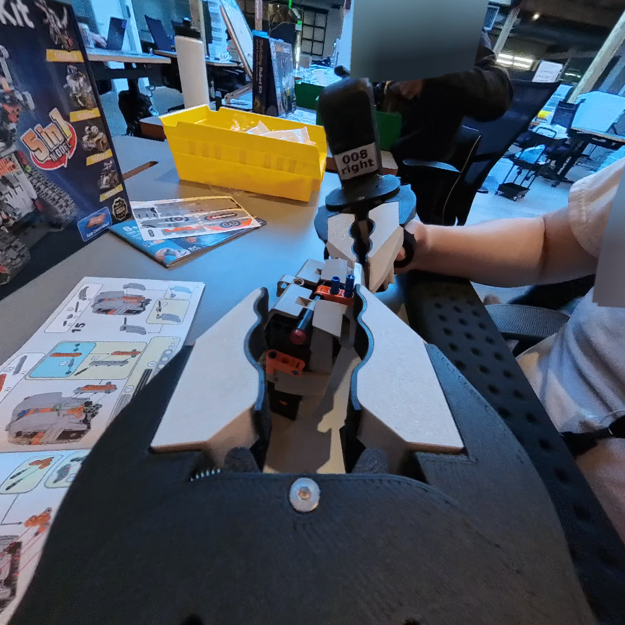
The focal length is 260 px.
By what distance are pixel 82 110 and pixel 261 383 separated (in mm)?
396

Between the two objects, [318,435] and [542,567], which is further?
[318,435]

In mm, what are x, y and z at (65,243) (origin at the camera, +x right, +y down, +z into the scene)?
(-285, -80, 303)

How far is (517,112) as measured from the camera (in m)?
1.070

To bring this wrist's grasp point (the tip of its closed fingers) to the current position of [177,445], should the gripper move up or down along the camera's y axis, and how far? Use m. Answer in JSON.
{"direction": "down", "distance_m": 0.046}

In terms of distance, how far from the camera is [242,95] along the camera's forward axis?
115.8 cm

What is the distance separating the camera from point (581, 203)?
12.54 inches

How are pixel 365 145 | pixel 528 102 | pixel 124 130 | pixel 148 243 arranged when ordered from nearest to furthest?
pixel 365 145 < pixel 148 243 < pixel 528 102 < pixel 124 130

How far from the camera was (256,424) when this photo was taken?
0.239ft

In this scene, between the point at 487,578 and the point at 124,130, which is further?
the point at 124,130

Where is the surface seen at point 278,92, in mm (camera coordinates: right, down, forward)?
(-130, -838, 999)

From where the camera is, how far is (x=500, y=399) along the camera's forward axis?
0.746 feet

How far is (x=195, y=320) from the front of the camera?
26.8 cm

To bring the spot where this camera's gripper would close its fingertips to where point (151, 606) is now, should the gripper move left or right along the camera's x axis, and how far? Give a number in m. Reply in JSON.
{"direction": "left", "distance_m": 0.023}

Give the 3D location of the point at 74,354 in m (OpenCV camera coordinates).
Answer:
(-0.198, 0.035, 0.218)

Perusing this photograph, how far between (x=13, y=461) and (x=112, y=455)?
0.557 feet

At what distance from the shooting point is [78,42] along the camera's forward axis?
26.9 cm

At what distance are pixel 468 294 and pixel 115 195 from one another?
0.491 metres

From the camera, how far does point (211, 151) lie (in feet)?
1.575

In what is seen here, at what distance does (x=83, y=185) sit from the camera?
12.10 inches

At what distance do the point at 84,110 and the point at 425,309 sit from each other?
44.0cm

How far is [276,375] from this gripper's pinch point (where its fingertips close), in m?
0.059

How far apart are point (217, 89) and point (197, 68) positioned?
4.017m

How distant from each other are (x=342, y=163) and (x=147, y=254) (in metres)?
0.265

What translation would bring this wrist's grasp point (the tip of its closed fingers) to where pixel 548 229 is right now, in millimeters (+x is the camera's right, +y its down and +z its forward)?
(319, -98, 201)

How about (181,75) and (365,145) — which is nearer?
(365,145)

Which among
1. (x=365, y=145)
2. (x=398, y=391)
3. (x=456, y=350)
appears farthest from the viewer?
(x=456, y=350)
